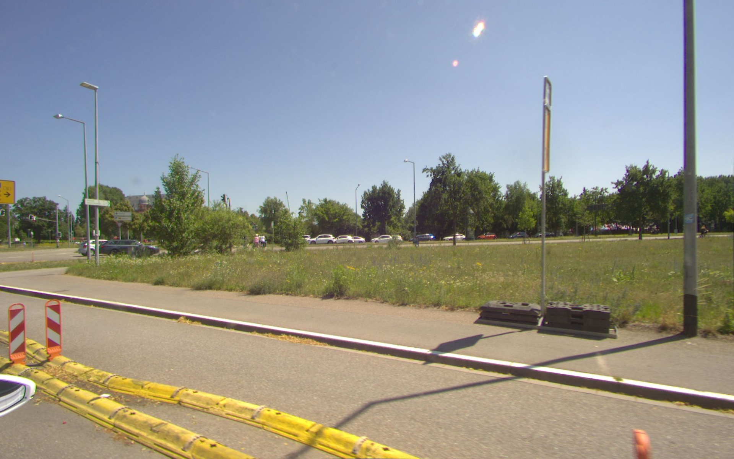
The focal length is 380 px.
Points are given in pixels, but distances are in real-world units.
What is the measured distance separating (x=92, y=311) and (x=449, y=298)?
25.5 ft

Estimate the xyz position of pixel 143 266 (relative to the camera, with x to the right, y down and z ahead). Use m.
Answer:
(-8.47, 1.10, 14.17)

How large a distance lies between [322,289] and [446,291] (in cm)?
307

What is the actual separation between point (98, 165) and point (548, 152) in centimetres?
1898

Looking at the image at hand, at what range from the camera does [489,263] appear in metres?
17.9

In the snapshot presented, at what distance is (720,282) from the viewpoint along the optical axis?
9147mm

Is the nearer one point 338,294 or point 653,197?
point 338,294

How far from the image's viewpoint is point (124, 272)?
45.6 ft

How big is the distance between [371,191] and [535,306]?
67126 mm

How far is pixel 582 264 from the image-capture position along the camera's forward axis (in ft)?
56.1

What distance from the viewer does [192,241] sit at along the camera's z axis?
23030 mm

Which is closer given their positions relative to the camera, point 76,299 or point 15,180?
point 76,299

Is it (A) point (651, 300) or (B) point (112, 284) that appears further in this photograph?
(B) point (112, 284)

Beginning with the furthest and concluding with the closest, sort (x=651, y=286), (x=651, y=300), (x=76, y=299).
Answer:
(x=76, y=299)
(x=651, y=286)
(x=651, y=300)

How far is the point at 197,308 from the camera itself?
7.81 m

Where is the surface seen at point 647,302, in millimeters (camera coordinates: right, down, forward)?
(4913, 1117, 6586)

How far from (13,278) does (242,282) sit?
1106 cm

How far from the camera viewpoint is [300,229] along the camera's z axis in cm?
3127

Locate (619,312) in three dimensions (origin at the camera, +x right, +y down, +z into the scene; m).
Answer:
(3.82, 1.11, 5.69)

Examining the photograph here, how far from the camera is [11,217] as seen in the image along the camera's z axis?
76609 mm

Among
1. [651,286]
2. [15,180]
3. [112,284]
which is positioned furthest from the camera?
[15,180]

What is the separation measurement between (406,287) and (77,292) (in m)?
9.24

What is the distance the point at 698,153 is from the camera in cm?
504
